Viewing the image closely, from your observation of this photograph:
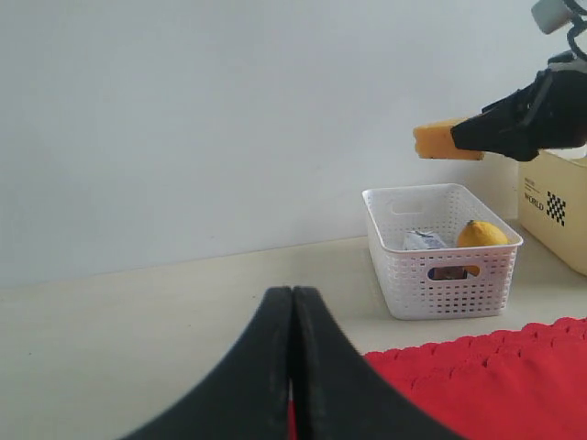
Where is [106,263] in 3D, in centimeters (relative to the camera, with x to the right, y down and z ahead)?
(-25.1, 8.7, 61.7)

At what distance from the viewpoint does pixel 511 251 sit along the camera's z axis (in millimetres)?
411

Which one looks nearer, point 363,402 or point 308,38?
point 363,402

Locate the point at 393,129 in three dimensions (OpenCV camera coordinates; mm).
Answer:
(133, -92, 594)

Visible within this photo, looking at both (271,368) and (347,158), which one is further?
(347,158)

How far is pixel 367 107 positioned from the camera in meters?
0.58

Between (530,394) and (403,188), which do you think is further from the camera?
(403,188)

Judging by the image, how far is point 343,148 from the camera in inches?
23.44

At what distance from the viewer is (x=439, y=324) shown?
17.26 inches

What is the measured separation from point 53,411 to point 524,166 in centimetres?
58.1

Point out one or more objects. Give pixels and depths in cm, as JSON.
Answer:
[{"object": "milk carton", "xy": [422, 240], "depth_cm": 50.9}]

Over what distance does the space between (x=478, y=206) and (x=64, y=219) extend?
509mm

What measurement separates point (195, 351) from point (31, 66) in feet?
1.22

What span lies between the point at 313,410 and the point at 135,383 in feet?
1.29

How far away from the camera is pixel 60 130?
1.800 ft

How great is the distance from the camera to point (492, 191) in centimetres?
64.2

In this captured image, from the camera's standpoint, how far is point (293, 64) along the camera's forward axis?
55.0 centimetres

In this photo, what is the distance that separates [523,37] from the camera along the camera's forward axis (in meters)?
0.57
